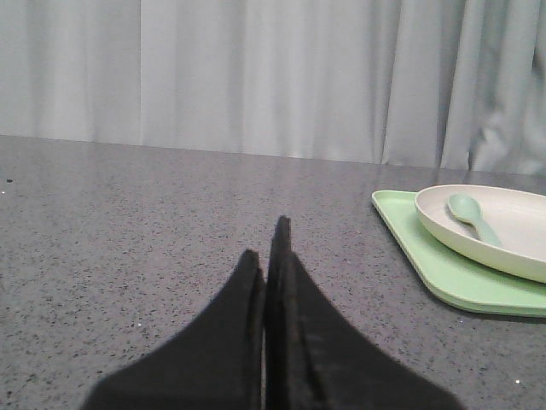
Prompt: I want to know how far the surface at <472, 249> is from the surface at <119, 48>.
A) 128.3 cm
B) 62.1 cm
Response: B

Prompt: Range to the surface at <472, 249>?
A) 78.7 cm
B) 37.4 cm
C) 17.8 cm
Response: B

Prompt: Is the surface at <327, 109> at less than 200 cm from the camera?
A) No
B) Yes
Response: B

